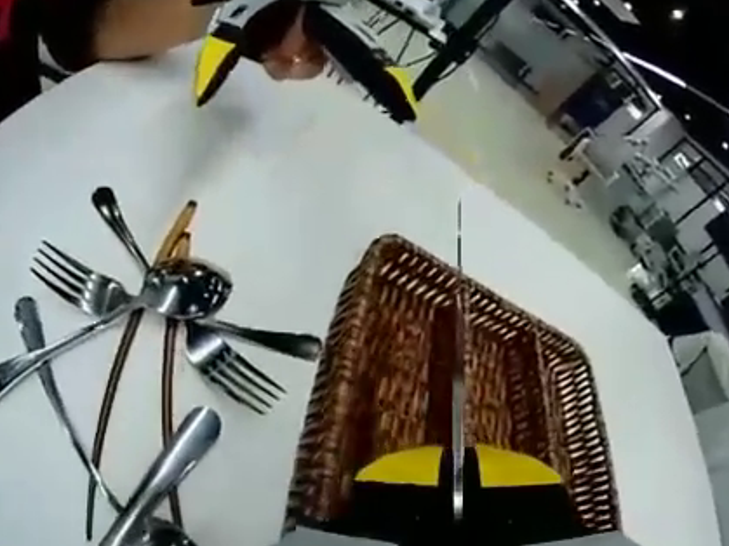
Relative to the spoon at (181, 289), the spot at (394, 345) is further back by 2.3 inches.
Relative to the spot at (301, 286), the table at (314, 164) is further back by 3.8 inches.
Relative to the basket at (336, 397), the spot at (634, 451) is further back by 7.0 inches.
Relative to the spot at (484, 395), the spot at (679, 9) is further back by 70.7 inches.
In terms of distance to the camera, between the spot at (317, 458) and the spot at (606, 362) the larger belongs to the spot at (606, 362).
